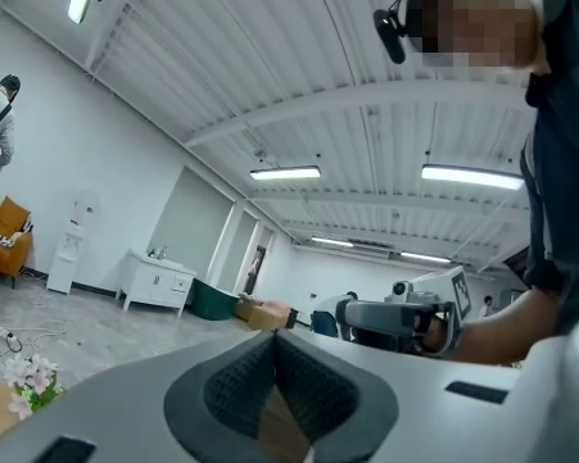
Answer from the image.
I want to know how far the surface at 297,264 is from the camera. The camera is separated from the surface at 297,264 by 533 cm.
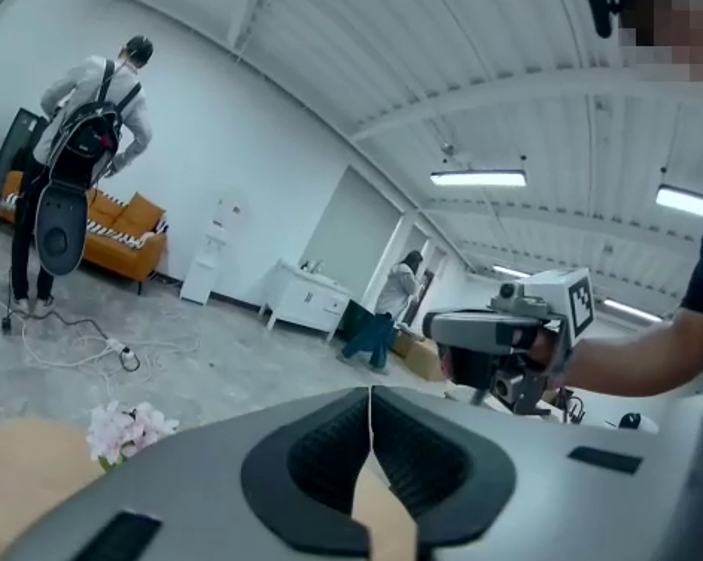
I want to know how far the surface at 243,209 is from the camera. The camera is separated from the surface at 243,209 by 232 cm.
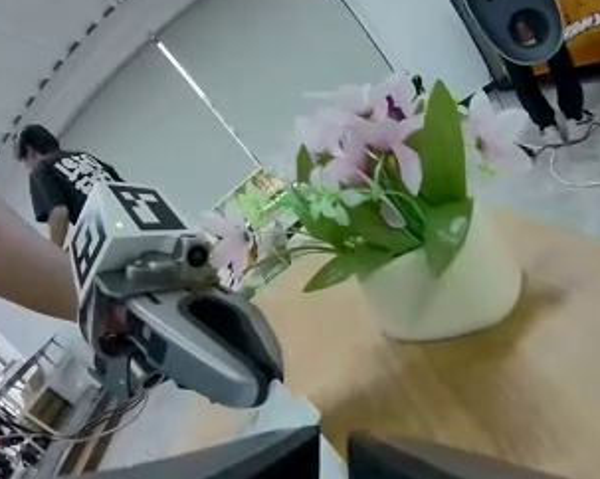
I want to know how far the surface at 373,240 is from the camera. The camera is separated from the surface at 373,240 by 19 cm.
